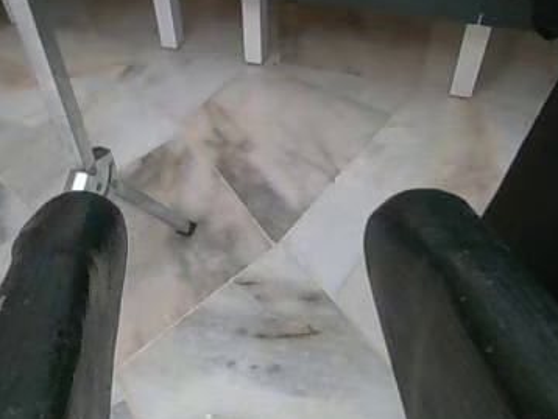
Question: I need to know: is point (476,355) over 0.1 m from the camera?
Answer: no

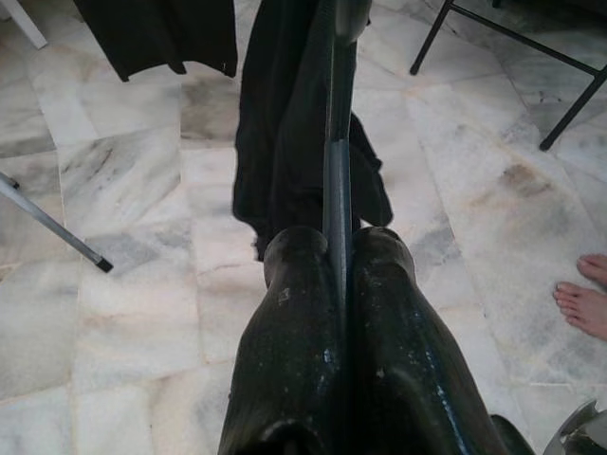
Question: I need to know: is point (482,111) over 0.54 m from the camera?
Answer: yes

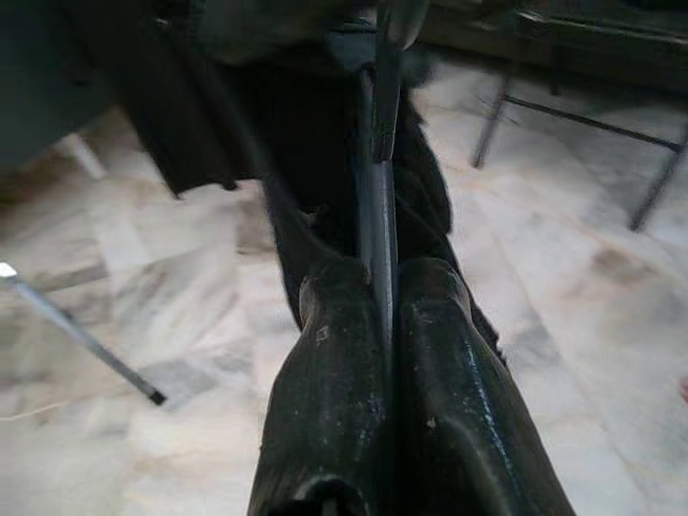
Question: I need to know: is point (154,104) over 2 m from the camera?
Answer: no

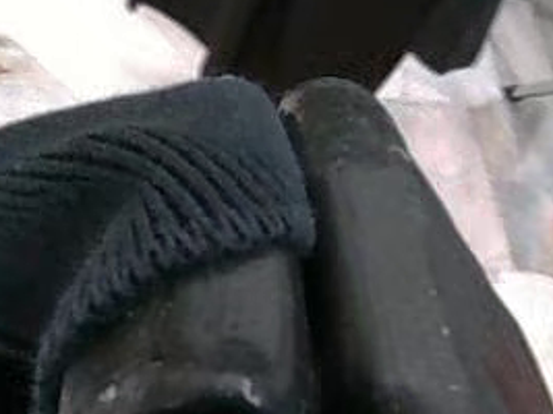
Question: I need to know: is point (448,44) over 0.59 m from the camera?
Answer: yes

